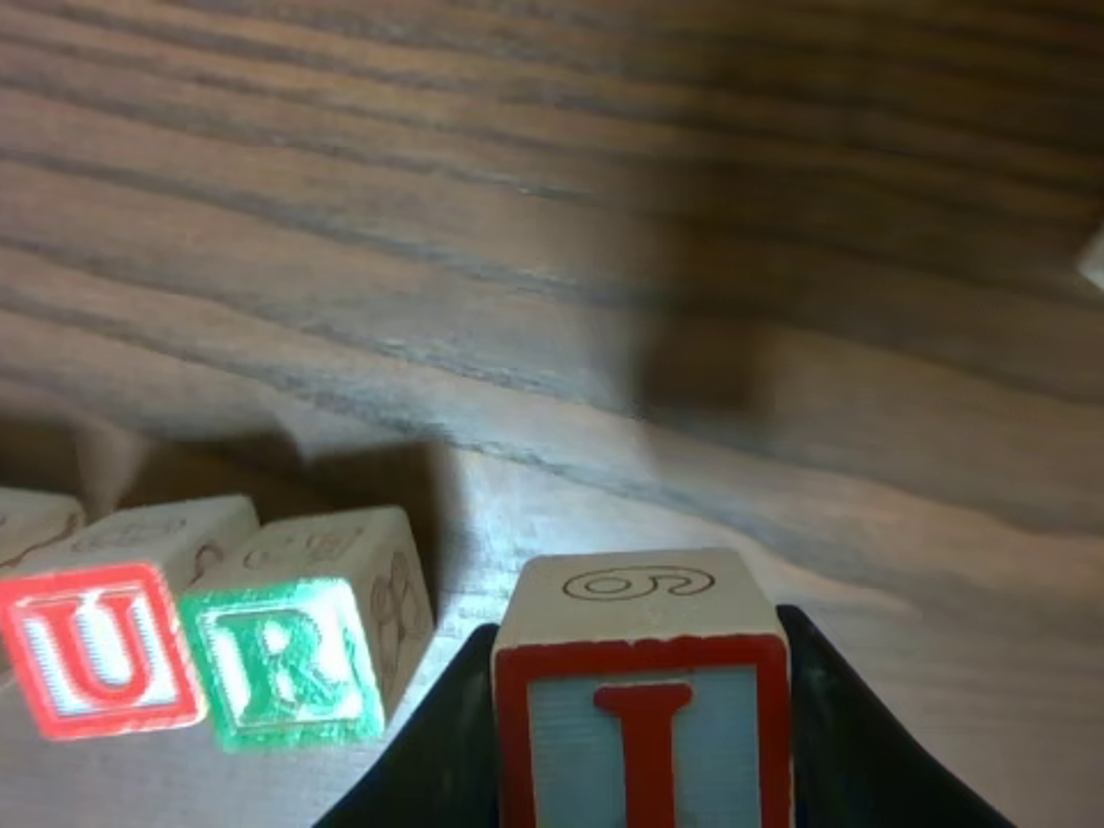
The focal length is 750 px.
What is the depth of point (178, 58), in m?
0.13
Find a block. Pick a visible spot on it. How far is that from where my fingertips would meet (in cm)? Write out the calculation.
Where the fingertips would meet: pixel (619, 685), depth ≈ 9.5 cm
Block: pixel (640, 665), depth ≈ 7.5 cm
Forward = object depth − fingertip depth = 7.5 − 9.5 = -2.0 cm
Right of the fingertips ≈ 0.2 cm
Down from the fingertips ≈ -0.9 cm
Straight-line distance = √(forward² + right² + down²) = √((-2.0)² + 0.2² + (-0.9)²) = 2.2 cm
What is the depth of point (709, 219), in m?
0.13
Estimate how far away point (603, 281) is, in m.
0.13
